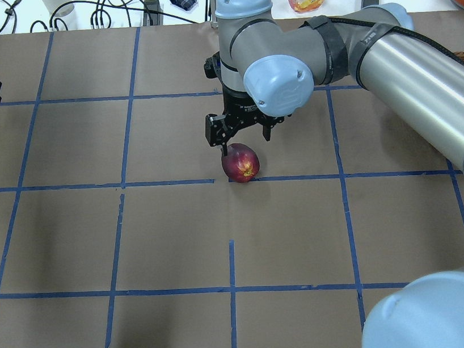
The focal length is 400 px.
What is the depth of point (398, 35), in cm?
44.4
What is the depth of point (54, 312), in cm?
78.5
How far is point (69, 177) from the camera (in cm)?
90.7
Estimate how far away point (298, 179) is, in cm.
87.4
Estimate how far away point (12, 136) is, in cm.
96.8
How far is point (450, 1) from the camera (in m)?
1.166
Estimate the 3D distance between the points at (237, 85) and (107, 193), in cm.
43.2
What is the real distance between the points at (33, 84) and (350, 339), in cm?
95.8
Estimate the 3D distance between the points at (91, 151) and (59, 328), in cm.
39.6
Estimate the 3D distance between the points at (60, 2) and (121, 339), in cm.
98.6
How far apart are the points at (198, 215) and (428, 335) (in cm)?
67.5
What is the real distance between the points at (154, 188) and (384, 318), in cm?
69.9
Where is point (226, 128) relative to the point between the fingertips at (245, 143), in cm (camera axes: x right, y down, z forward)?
-3.8, -2.1, -6.2
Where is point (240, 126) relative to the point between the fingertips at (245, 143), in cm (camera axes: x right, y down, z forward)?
-1.3, -2.2, -7.6
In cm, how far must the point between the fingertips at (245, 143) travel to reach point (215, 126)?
11.2
